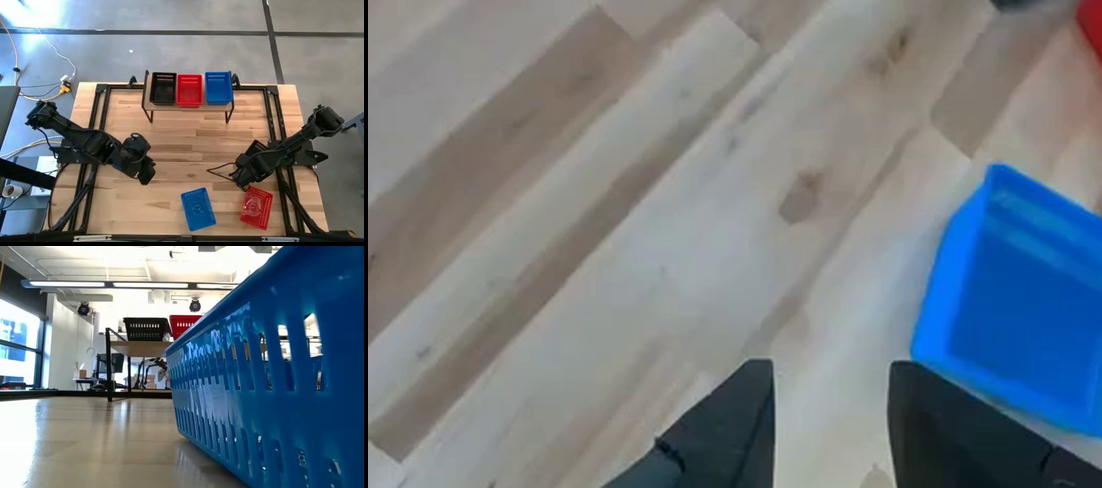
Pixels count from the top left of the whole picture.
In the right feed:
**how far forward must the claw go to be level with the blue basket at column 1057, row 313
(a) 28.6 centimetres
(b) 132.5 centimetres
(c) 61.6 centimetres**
(a) 28.6 centimetres

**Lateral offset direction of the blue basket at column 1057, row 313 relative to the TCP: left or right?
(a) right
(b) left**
(a) right

